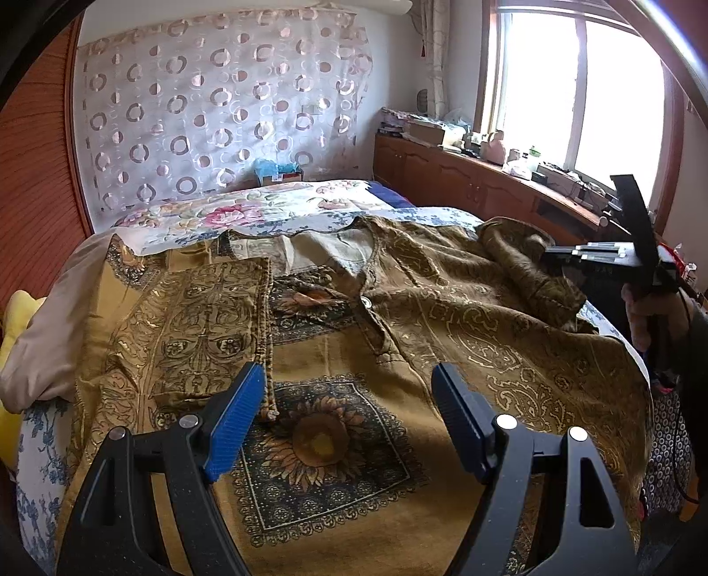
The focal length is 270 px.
Query: How far into the scene is pixel column 233, row 239, counting from the camera?
Result: about 311mm
Query: Depth of pixel column 297, row 373 from the viewer?
Result: about 177mm
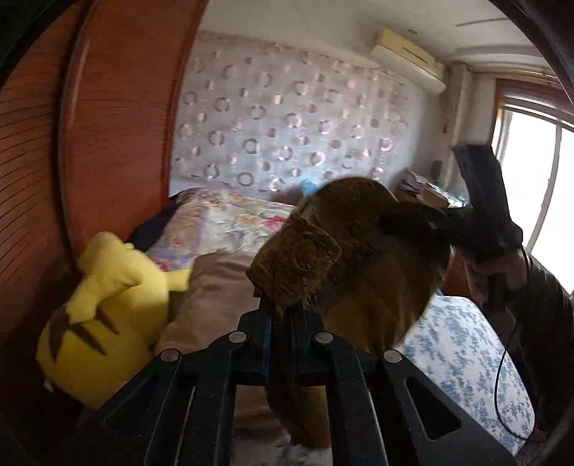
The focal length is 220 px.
Query: How far into the scene is pixel column 324, row 248, counting from the camera?
Result: about 102mm
Query: Depth of pixel column 372, row 118 from the viewer?
Result: about 1742mm
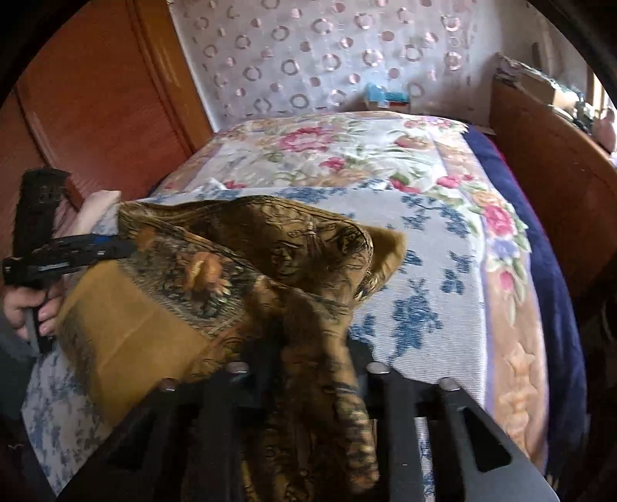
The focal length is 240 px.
Query: How far into the scene is pixel column 209, row 112, counting from the camera?
Result: about 1802mm
Query: Depth of pixel column 218, row 160 from the viewer?
Result: about 1092mm
